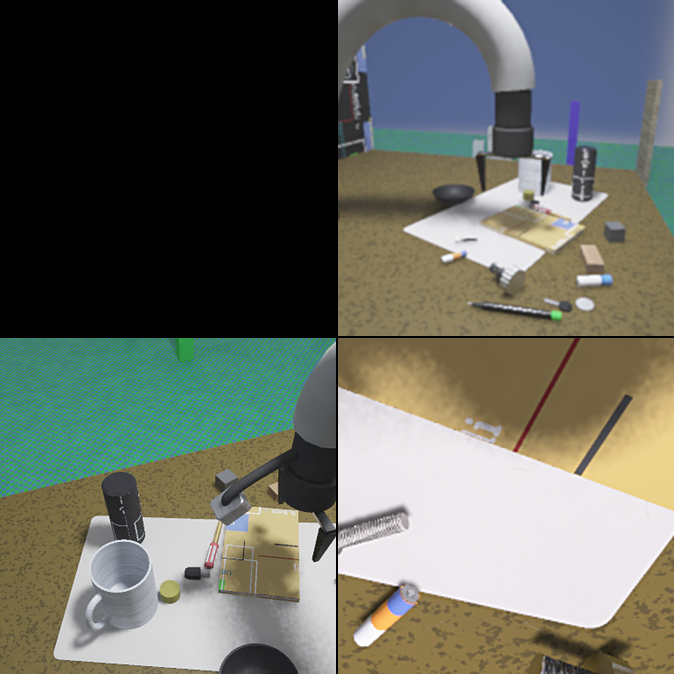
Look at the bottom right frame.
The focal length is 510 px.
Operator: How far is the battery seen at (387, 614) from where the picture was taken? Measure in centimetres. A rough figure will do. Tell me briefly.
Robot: Close to 25 cm.
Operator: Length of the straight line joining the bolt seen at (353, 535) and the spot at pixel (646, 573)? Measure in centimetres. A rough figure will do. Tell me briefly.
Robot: Roughly 14 cm in a straight line.
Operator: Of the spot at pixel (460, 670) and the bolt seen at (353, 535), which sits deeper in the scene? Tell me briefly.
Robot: The spot at pixel (460, 670), I'd say.
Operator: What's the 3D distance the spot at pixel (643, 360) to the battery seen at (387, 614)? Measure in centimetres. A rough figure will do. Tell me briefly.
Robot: Just about 17 cm.
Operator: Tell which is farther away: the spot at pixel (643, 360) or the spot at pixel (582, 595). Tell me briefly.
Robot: Probably the spot at pixel (582, 595).
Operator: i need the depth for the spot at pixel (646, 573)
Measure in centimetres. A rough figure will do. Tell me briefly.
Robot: Roughly 25 cm from the viewpoint.
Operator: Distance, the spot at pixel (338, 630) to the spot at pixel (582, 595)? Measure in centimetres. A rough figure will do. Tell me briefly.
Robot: Approximately 13 cm.
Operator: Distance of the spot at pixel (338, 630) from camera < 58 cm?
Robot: yes
